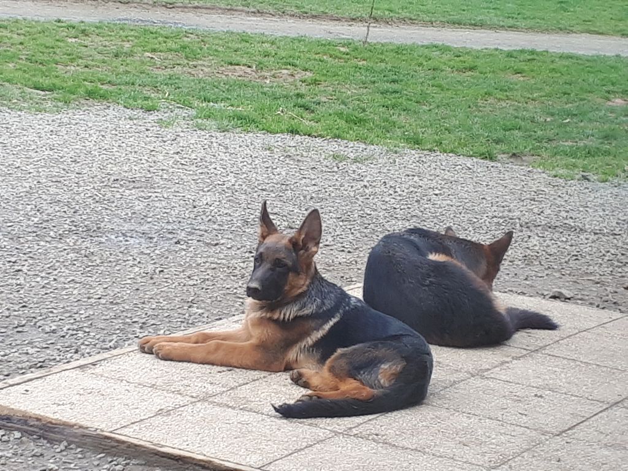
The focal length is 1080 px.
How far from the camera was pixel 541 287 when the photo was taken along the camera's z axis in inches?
342

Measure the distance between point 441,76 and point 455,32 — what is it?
29.4 feet

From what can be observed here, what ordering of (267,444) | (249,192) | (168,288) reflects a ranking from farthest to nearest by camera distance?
(249,192), (168,288), (267,444)

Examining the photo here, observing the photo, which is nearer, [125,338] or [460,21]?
[125,338]

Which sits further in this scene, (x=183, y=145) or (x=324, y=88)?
(x=324, y=88)

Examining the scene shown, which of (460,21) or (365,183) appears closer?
(365,183)

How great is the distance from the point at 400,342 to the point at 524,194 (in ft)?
23.8

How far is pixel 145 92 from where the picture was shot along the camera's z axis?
16.8 meters

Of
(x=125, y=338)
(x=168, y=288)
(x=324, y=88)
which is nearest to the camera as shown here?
(x=125, y=338)

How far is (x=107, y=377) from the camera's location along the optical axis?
18.9 ft

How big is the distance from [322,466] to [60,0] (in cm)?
2355

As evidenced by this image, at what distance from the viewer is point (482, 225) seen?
35.6 feet

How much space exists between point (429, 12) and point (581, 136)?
16.4 metres

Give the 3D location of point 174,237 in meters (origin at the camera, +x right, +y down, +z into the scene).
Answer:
(-1.21, 0.02, 9.39)

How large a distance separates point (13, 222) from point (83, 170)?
2.49 metres

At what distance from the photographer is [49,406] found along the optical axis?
5.25m

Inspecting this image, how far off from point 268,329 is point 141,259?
283 centimetres

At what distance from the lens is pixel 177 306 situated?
7426 mm

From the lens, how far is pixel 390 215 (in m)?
10.9

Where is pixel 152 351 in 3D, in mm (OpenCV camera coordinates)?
(-926, 666, 6180)

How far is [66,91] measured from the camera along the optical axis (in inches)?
634

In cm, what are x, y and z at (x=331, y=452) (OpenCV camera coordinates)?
(8, 97, 480)

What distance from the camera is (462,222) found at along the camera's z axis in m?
10.9
